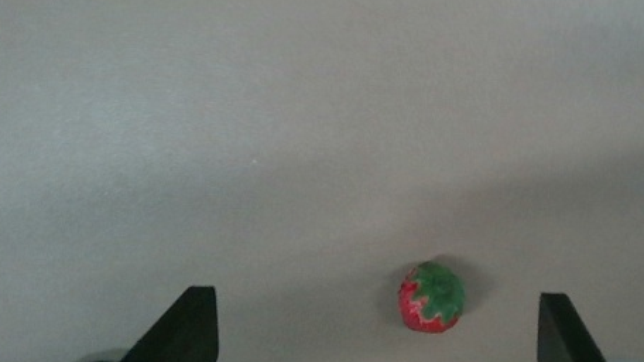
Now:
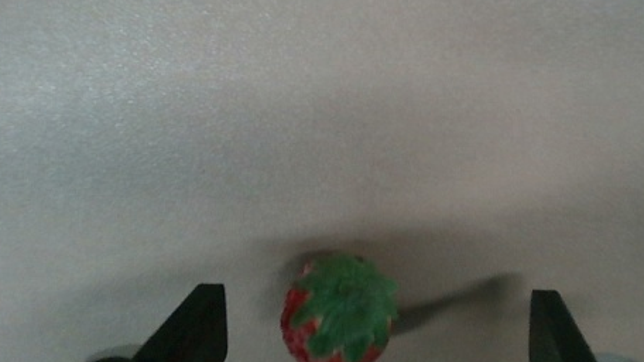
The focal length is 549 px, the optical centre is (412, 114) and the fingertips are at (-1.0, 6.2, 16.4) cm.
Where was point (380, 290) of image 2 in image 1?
[458, 284]
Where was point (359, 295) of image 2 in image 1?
[447, 285]
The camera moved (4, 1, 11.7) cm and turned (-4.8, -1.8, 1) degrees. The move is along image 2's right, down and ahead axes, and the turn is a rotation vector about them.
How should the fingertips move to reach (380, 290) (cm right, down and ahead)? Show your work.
In image 1: (458, 284)
Lens distortion: small
Without the rotation = (458, 284) rotated by (4.8, 1.8, -1) degrees = (477, 234)
Parallax in x = 477 - 380 = 97 px
Pixels from centre = 477 - 412 = 65 px
Depth = (focal length · move right - pixels from centre · move ahead) / parallax = (549 · 4 - 65 · 11.7) / 97 = (2196 - 760.5) / 97 = 1435.5 / 97 = 14.8 cm
Right of the camera = (x - centre x) · depth / focal length = (380 - 412) · 14.8 / 549 = -0.9 cm
Down from the camera = (y - centre y) · depth / focal length = (290 - 114) · 14.8 / 549 = 4.7 cm
From the fingertips = (right, down, depth) - fingertips = (-0.9, 4.7, 14.8) - (-1.0, 6.2, 16.4) = (0.1, -1.5, -1.6) cm
Between the fingers? maybe
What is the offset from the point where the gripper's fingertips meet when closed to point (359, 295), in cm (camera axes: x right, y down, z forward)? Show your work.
In image 1: (447, 285)
Lens distortion: small
Without the rotation = (447, 285) rotated by (4.8, 1.8, -1) degrees = (466, 235)
Parallax in x = 466 - 359 = 107 px
Pixels from centre = 466 - 412 = 54 px
Depth = (focal length · move right - pixels from centre · move ahead) / parallax = (549 · 4 - 54 · 11.7) / 107 = (2196 - 631.8) / 107 = 1564.2 / 107 = 14.6 cm
Right of the camera = (x - centre x) · depth / focal length = (359 - 412) · 14.6 / 549 = -1.4 cm
Down from the camera = (y - centre y) · depth / focal length = (295 - 114) · 14.6 / 549 = 4.8 cm
From the fingertips = (right, down, depth) - fingertips = (-1.4, 4.8, 14.6) - (-1.0, 6.2, 16.4) = (-0.4, -1.4, -1.8) cm
Between the fingers? maybe
